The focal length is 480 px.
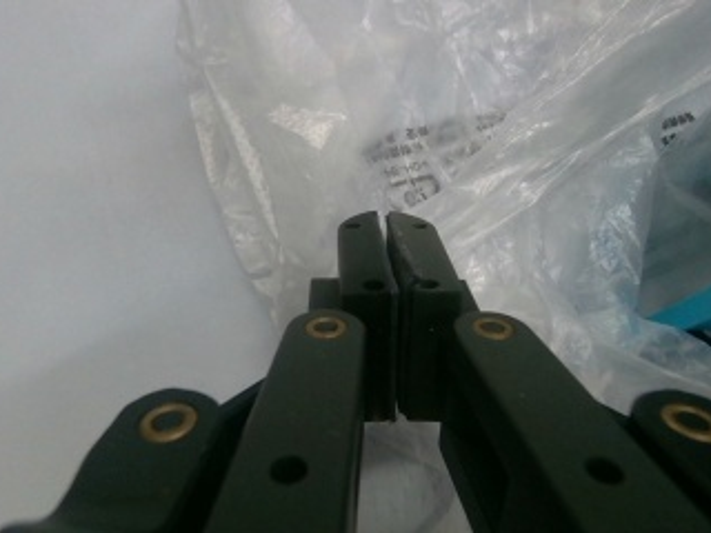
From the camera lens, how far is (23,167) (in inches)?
4.60

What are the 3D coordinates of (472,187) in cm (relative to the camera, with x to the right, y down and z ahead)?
(2.6, -1.8, 10.8)

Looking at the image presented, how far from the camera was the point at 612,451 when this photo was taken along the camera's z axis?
0.051 meters

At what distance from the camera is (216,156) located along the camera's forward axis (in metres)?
0.115

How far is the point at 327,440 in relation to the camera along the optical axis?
5.3cm

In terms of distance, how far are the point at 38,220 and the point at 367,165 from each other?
78mm

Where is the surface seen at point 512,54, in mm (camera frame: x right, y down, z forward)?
(43, -58, 131)

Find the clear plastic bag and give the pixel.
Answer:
(345, 123)

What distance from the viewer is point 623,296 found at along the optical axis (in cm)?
10.2

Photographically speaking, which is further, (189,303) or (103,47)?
(103,47)

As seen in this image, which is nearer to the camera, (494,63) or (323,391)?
(323,391)

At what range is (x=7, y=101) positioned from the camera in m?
0.125

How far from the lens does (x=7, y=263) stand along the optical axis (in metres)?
0.106

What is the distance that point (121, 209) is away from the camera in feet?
0.379

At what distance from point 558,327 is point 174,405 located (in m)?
0.075

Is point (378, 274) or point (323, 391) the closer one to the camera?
point (323, 391)

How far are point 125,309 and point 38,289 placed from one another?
2.0cm

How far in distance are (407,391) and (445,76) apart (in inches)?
3.36
